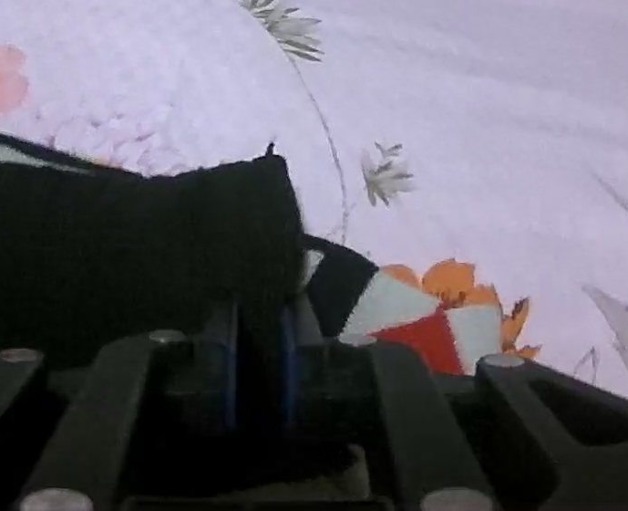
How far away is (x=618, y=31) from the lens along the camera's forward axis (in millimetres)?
312

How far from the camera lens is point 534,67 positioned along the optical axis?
10.81 inches

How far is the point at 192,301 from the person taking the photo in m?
0.149

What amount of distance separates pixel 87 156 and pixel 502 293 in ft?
0.424

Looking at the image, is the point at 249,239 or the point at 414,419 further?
the point at 249,239

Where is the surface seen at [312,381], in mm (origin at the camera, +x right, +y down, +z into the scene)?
(0, 19, 100)

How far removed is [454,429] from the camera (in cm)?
7.6

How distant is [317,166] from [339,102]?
0.035 metres

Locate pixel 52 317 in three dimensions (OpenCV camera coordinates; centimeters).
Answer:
(-5.7, 1.5, 14.2)

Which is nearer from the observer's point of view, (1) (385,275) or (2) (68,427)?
(2) (68,427)

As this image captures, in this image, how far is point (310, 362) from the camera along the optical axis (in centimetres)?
10.4

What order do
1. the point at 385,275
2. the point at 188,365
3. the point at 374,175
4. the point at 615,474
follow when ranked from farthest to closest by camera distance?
the point at 374,175 > the point at 385,275 > the point at 188,365 > the point at 615,474

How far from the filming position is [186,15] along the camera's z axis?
0.809 ft

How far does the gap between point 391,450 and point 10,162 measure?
0.146 m

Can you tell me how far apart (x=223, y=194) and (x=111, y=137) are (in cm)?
5.4

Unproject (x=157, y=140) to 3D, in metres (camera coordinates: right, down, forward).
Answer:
(-0.048, -0.035, 0.203)

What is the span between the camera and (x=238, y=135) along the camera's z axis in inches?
8.38

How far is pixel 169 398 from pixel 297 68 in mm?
172

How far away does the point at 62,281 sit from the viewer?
14.9cm

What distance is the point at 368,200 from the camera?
208 mm

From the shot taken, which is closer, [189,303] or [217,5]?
[189,303]

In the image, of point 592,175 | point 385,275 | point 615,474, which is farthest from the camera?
point 592,175

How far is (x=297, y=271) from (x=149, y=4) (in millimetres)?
147
